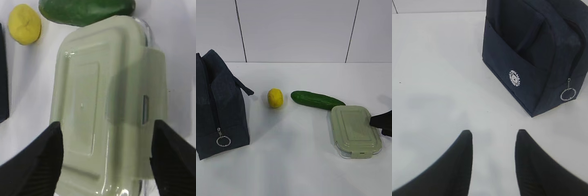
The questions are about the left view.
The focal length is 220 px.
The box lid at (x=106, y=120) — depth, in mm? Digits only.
150

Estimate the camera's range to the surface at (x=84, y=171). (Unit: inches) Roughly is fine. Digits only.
6

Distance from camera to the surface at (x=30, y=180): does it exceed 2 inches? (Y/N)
Y

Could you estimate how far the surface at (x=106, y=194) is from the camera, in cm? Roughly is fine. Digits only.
14

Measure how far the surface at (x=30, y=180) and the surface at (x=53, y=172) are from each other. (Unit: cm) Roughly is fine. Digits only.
3

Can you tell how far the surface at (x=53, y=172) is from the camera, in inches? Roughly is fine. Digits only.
4

